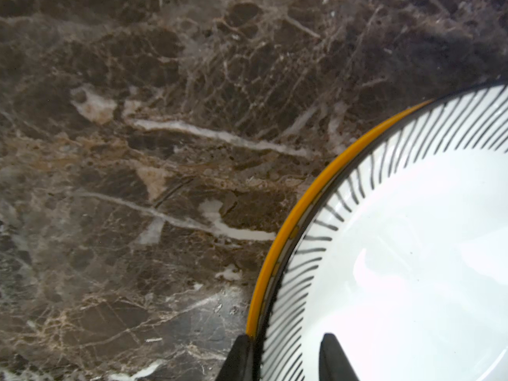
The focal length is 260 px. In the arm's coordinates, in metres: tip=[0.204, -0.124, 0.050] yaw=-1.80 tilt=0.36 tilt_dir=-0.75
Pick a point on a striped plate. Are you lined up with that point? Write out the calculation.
Striped plate: pixel (452, 255)
Where the gripper would land: (278, 339)
Offset right in the image ≈ 0.089 m
Offset up in the image ≈ 0.021 m
Image right, in the arm's axes = (cos(yaw), sin(yaw)) = (cos(-1.80), sin(-1.80)) = (-0.227, -0.974)
Image up, in the arm's axes = (-sin(yaw), cos(yaw)) = (0.974, -0.227)
Move = offset right × image right + offset up × image up = 0.089 × (-0.227, -0.974) + 0.021 × (0.974, -0.227) = (0.000, -0.091) m
Target = tip + move = (0.204, -0.124) + (0.000, -0.091) = (0.204, -0.215) m
Distance to move = √(0.000² + (-0.091)²) = 0.091 m
Lined up (within 0.02 m)? 0.091 ≥ 0.02, so no
